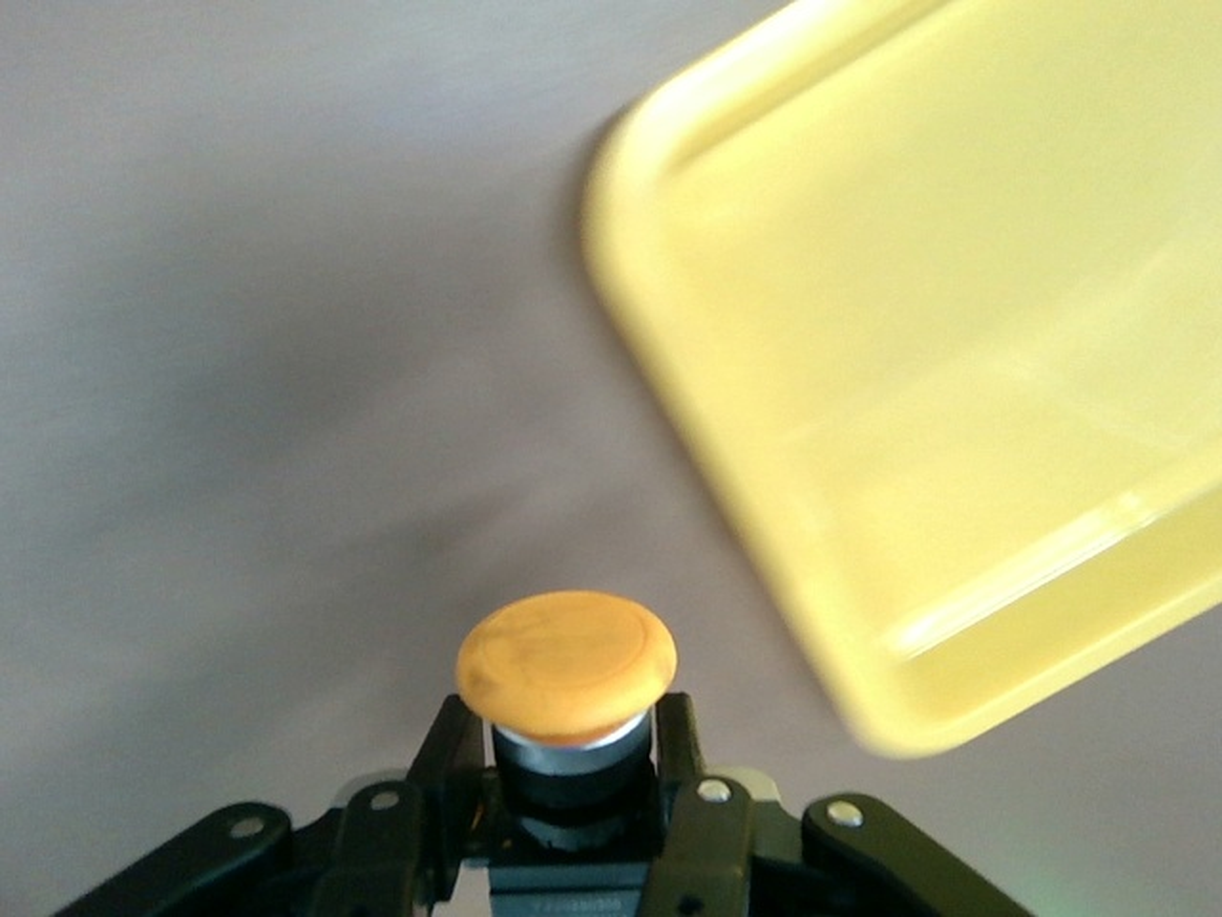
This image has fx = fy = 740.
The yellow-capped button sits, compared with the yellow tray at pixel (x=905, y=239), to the left in the photo.
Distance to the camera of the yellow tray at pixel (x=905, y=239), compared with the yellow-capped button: farther.
